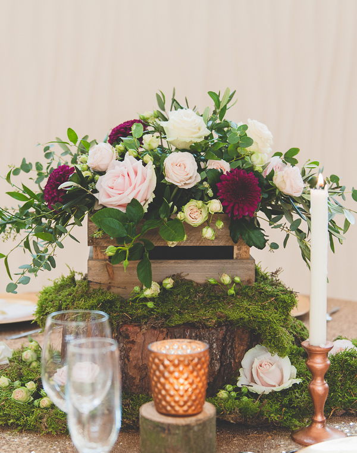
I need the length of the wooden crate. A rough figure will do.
I'd say 27 centimetres.
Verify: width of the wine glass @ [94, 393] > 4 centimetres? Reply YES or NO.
YES
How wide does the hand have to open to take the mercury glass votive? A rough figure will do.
Maybe 7 centimetres.
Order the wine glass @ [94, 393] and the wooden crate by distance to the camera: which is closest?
The wine glass, it seems.
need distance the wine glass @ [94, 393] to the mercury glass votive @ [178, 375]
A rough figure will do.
approx 10 centimetres
